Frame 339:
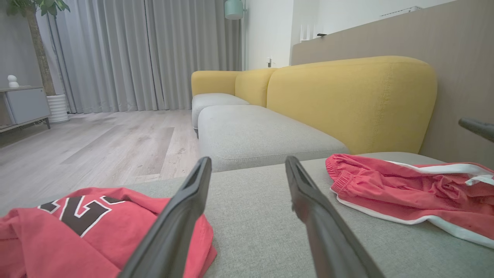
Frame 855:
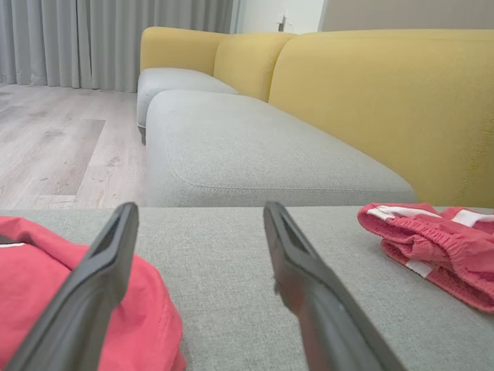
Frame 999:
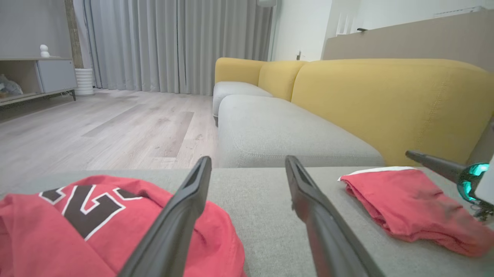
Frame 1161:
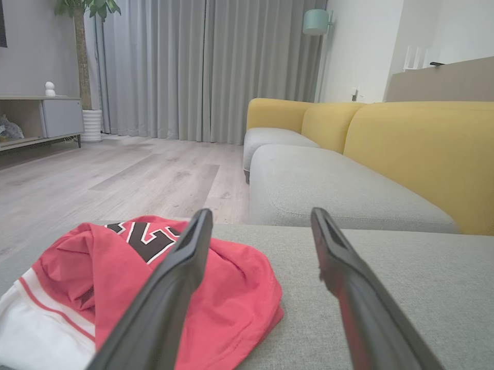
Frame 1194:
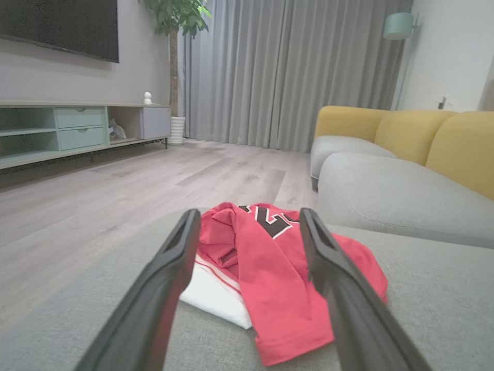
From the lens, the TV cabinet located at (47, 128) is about 1649 millimeters away.
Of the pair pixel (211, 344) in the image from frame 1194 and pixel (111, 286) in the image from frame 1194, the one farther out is pixel (111, 286) in the image from frame 1194.
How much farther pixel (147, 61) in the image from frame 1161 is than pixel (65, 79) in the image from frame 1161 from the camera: 557 millimeters.
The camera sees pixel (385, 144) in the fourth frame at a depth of 1171 millimeters.
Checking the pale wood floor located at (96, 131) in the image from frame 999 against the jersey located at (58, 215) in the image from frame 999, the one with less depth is the jersey.
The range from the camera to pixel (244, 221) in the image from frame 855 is 391 millimeters.
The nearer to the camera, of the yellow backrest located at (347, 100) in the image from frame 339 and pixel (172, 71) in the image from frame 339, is the yellow backrest located at (347, 100) in the image from frame 339.
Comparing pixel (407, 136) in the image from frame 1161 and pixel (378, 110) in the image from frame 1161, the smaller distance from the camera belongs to pixel (407, 136) in the image from frame 1161.
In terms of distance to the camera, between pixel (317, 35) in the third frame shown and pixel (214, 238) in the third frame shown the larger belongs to pixel (317, 35) in the third frame shown.
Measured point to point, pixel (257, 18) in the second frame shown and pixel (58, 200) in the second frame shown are 2306 millimeters apart.
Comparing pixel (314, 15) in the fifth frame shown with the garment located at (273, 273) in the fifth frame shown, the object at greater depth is pixel (314, 15) in the fifth frame shown.
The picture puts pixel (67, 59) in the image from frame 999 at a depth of 1987 millimeters.
